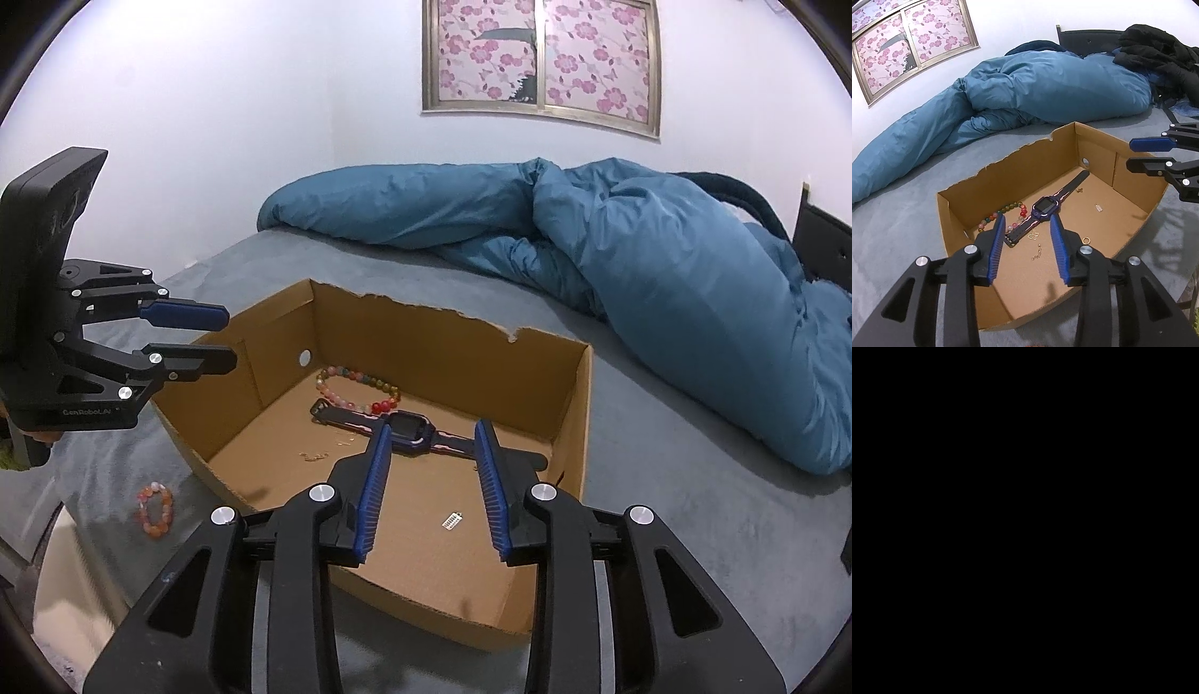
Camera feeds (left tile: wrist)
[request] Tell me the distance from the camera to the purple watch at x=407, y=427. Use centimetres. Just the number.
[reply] 29.3
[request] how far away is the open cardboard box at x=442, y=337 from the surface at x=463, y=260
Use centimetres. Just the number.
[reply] 41.8
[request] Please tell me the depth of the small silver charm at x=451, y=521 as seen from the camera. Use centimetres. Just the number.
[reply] 23.0
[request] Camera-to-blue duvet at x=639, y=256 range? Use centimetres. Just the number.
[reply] 32.5
